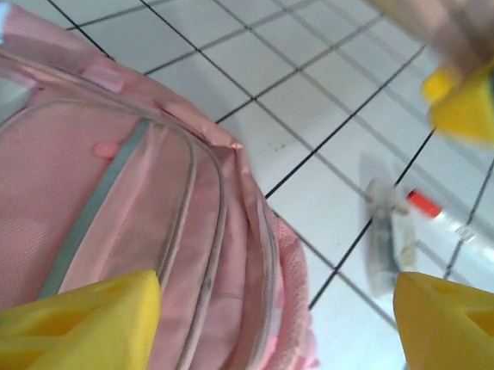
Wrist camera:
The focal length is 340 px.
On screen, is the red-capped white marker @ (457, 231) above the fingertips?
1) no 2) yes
2

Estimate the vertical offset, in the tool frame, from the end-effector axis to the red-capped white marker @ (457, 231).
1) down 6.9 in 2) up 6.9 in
1

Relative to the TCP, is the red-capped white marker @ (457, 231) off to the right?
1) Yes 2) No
1

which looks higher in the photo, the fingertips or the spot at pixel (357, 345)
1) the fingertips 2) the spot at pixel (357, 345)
1

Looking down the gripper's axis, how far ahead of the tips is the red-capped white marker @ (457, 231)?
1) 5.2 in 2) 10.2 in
2

